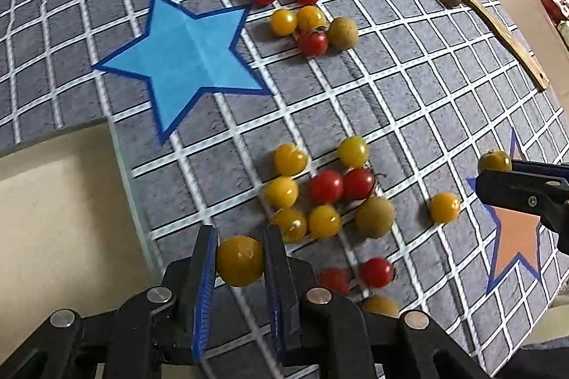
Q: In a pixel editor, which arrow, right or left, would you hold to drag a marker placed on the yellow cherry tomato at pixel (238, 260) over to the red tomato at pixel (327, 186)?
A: right
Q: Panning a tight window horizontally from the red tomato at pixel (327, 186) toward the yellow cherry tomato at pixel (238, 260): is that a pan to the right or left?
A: left
